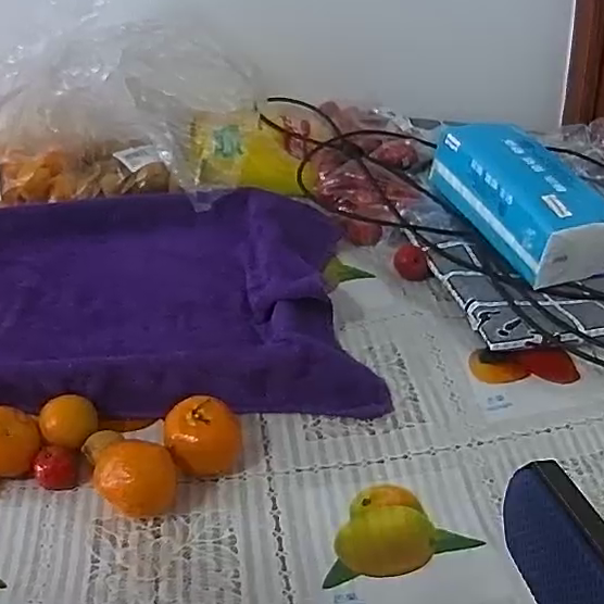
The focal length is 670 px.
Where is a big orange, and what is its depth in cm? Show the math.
Position in the image: (133, 474)
Endpoints: (93, 472), (177, 484)
Size in pixels = sqrt((177 - 93)^2 + (484 - 472)^2) = 85 px
Physical size ≈ 4.3 cm
Distance = focal length * physical size / size in pixels = 670 * 4.3 / 85 = 33.9 cm
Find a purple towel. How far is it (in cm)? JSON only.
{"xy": [133, 302], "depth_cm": 48.3}
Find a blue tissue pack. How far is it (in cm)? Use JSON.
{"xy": [525, 200], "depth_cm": 44.9}
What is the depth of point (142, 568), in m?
0.307
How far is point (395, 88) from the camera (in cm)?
69.3
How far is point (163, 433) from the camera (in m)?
0.351
